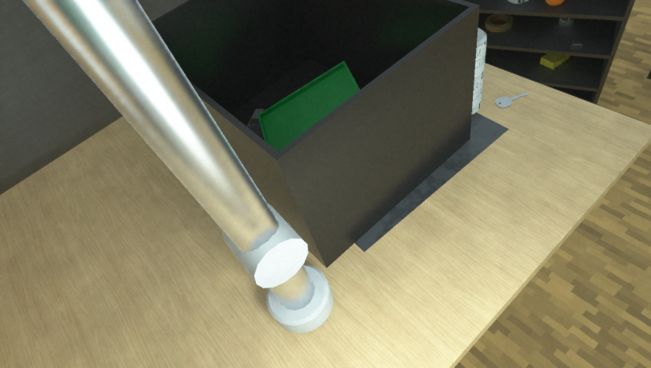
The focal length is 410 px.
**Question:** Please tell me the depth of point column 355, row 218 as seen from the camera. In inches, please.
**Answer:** 21.2 inches

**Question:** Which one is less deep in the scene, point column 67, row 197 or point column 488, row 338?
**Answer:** point column 67, row 197

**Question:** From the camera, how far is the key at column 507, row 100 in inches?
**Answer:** 26.4 inches

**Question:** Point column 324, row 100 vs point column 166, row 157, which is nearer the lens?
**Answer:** point column 166, row 157

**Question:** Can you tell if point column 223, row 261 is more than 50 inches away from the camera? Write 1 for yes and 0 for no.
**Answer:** 0

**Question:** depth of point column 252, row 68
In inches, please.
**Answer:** 31.0 inches

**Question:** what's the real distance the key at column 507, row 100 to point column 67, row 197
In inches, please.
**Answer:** 31.2 inches

